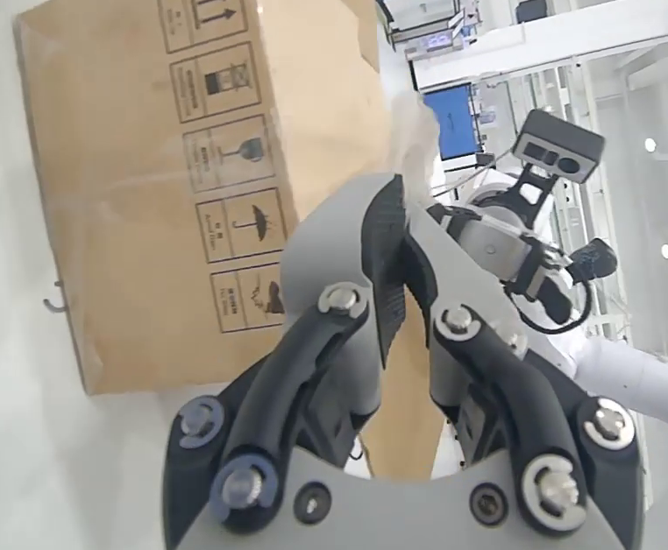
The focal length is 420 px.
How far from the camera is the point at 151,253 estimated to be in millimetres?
242

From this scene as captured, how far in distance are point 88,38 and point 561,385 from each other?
0.270 m

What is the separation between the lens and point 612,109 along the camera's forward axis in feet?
16.430

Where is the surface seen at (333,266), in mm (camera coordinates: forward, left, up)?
(104, 0, 2)

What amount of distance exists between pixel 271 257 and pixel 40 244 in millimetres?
146

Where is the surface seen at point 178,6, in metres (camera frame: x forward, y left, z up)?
(0.201, 0.079, 0.133)

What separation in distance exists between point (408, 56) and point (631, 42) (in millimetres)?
2590

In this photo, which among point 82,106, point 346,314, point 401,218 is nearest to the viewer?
point 346,314

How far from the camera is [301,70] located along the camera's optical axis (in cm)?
22.2

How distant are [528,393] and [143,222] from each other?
0.221 meters

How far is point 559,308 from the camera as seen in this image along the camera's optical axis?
0.982ft

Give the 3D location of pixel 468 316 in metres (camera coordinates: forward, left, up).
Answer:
(0.087, -0.028, -0.009)

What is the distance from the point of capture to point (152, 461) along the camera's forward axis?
1.056ft

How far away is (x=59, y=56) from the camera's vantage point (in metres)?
0.231

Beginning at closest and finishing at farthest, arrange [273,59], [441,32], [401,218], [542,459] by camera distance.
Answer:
[542,459] → [401,218] → [273,59] → [441,32]

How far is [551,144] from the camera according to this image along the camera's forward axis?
302 mm

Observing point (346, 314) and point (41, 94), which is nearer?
point (346, 314)

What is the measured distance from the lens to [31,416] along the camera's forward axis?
0.255 meters

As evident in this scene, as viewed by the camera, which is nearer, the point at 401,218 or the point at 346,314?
the point at 346,314

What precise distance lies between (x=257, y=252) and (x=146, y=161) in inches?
3.04

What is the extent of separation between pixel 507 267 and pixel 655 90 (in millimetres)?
6471

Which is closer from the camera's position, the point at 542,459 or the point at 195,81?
the point at 542,459

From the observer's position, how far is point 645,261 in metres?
5.456
